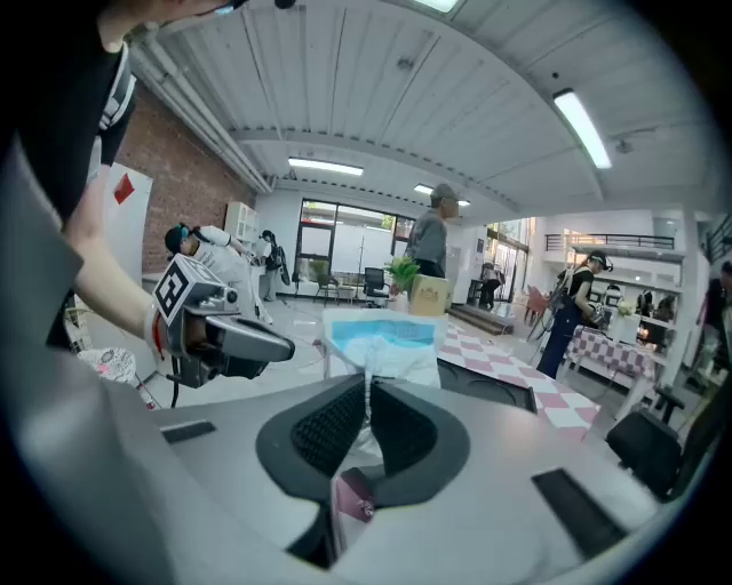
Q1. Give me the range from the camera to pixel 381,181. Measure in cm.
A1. The camera is 336.3 cm from pixel 381,181.

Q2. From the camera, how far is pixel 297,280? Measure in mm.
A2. The camera is 4152 mm from pixel 297,280.

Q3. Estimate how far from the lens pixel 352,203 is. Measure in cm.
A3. It's about 412.8 cm away.

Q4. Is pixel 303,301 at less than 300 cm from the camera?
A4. no

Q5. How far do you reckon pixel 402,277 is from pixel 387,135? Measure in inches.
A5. Close to 96.4 in.

